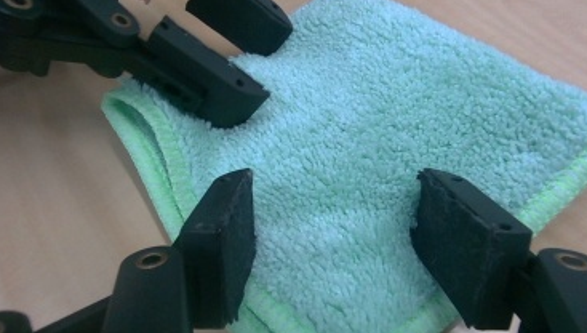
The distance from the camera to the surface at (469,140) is 100 mm.
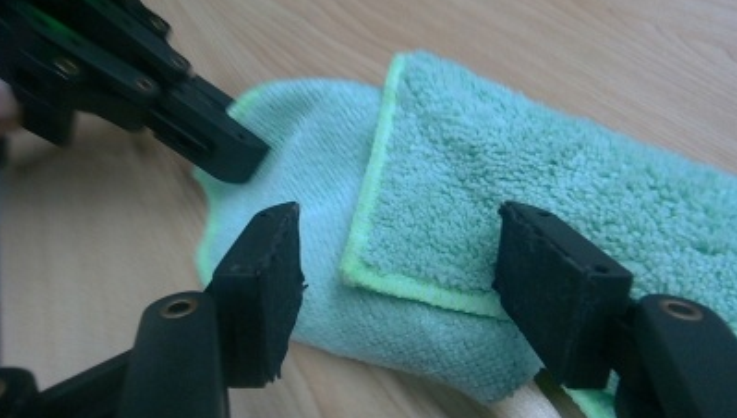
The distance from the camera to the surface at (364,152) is 143 mm.
